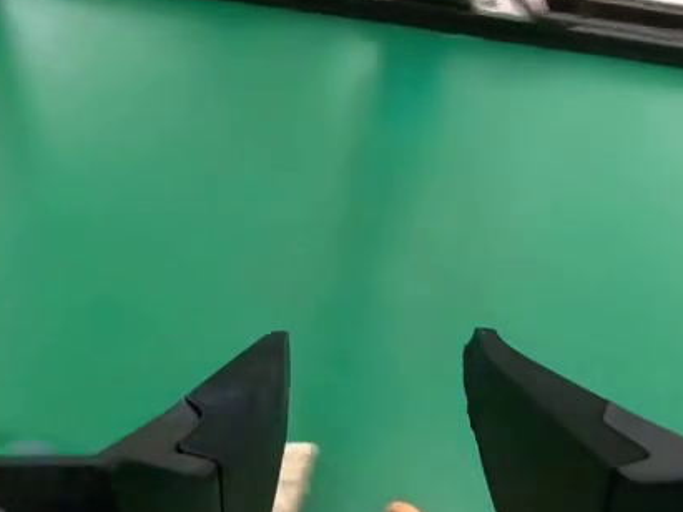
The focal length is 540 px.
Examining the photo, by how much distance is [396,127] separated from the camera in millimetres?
334

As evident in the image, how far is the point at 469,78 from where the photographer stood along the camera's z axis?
374 mm

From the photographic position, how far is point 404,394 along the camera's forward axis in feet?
0.751

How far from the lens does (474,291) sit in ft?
0.878

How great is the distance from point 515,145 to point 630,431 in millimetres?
295

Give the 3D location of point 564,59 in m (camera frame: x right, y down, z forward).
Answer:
(0.164, -0.146, 0.406)

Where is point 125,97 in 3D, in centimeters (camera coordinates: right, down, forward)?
(-12.8, -9.4, 31.7)

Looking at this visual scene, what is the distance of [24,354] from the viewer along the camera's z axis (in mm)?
214

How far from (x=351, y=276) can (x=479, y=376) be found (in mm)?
168

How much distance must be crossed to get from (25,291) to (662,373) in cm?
29.1

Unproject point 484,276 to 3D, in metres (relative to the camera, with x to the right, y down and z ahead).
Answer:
(0.071, 0.010, 0.274)

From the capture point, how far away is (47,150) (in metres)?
0.282

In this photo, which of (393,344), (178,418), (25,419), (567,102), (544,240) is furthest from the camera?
(567,102)

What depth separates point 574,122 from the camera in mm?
362

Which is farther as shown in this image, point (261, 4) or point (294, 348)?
point (261, 4)

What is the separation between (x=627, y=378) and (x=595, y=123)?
18.6cm

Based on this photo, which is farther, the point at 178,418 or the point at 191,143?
the point at 191,143

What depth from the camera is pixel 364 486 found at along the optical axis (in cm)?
20.4

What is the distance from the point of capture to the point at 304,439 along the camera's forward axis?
8.32 inches

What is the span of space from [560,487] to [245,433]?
0.042 m

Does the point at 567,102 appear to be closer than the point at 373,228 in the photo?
No

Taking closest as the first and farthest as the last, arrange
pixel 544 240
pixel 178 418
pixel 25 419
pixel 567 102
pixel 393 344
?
1. pixel 178 418
2. pixel 25 419
3. pixel 393 344
4. pixel 544 240
5. pixel 567 102

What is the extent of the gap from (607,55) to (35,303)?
0.418 metres
